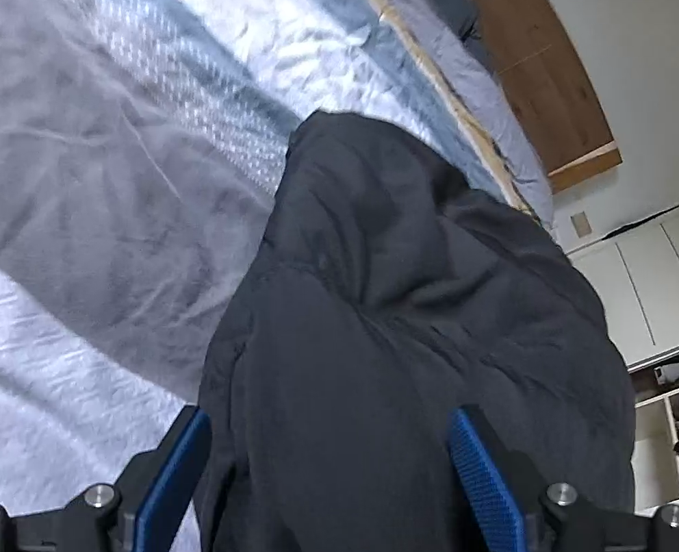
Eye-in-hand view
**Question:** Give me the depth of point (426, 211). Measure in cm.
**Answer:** Around 20.0cm

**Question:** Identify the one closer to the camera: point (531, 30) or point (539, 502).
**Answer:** Point (539, 502)

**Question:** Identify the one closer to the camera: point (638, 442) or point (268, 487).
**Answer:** Point (268, 487)

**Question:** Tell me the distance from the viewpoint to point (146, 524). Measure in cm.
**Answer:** Around 6.3cm

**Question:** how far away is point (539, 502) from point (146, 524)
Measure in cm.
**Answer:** Around 7.7cm

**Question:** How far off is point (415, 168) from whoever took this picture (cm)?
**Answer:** Around 21.8cm

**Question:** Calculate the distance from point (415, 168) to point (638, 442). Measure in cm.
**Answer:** Around 219.2cm

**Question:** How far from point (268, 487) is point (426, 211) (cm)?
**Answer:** Around 14.5cm

